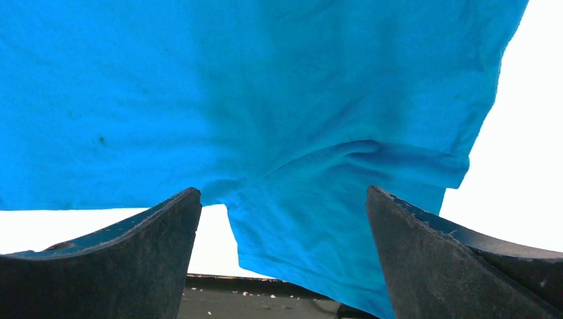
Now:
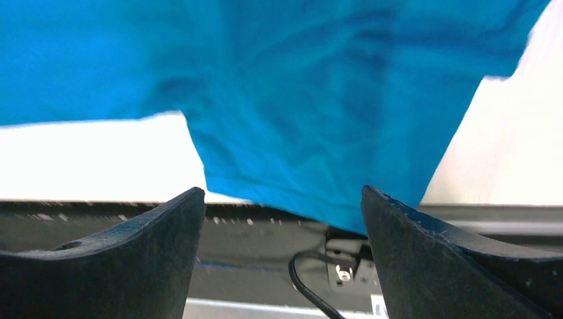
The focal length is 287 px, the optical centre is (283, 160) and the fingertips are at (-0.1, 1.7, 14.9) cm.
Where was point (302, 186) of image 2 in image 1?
[315, 266]
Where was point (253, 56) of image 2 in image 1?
[276, 167]
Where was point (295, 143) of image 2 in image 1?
[309, 230]
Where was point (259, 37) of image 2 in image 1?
[281, 154]
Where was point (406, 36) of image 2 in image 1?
[390, 157]
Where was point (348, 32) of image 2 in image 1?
[343, 152]
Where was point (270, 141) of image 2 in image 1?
[289, 227]
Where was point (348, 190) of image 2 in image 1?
[354, 271]
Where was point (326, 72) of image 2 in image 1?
[329, 178]
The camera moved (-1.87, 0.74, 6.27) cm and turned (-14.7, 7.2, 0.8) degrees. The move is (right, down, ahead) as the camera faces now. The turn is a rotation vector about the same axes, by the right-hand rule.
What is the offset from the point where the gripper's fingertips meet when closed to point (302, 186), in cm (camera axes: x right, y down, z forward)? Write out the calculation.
Match in image 1: (315, 266)
Lens distortion: small
Corrected for the turn = (315, 266) rotated by (14.7, -7.2, -0.8) degrees = (279, 187)
Shift in x = 279 - 302 = -23 px
Pixels from centre = 279 - 283 = -4 px
Depth = (focal length * move right - pixels from centre * move ahead) / shift = (287 * (-1.87) - (-4) * 6.27) / (-23) = (-536.69 - (-25.08)) / (-23) = -511.61 / (-23) = 22.2 cm
Right of the camera = (x - centre x) * depth / focal length = (302 - 283) * 22.2 / 287 = 1.5 cm
Down from the camera = (y - centre y) * depth / focal length = (186 - 160) * 22.2 / 287 = 2.0 cm
From the fingertips = (right, down, depth) - fingertips = (1.5, 2.0, 22.2) - (-0.1, 1.7, 14.9) = (1.6, 0.3, 7.3) cm
Between the fingers? no
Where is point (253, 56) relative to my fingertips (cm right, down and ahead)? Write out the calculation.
Match in image 1: (276, 167)
Lens distortion: small
Corrected for the turn = (276, 167) rotated by (14.7, -7.2, -0.8) degrees = (238, 92)
Shift in y = 92 - 56 = 36 px
Pixels from centre = 92 - 160 = -68 px
Depth = (focal length * move down - pixels from centre * move ahead) / shift = (287 * 0.74 - (-68) * 6.27) / 36 = (212.38 - (-426.36)) / 36 = 638.74 / 36 = 17.7 cm
Right of the camera = (x - centre x) * depth / focal length = (253 - 283) * 17.7 / 287 = -1.9 cm
Down from the camera = (y - centre y) * depth / focal length = (56 - 160) * 17.7 / 287 = -6.4 cm
From the fingertips = (right, down, depth) - fingertips = (-1.9, -6.4, 17.7) - (-0.1, 1.7, 14.9) = (-1.8, -8.1, 2.8) cm
Between the fingers? no
